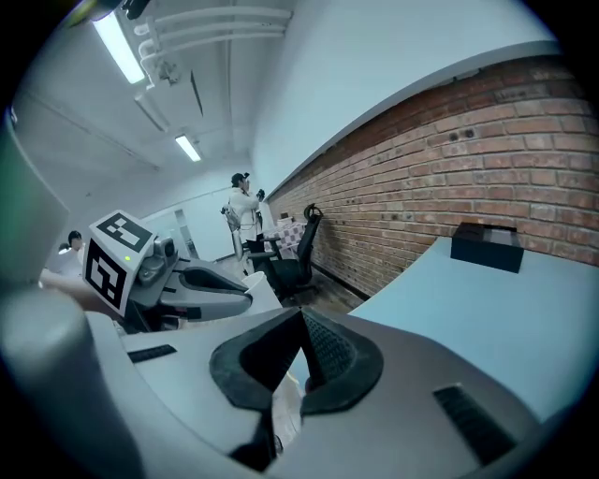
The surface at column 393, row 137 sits 23 inches from the camera.
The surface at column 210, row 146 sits 116 inches from the camera.
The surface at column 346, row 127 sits 28 inches from the camera.
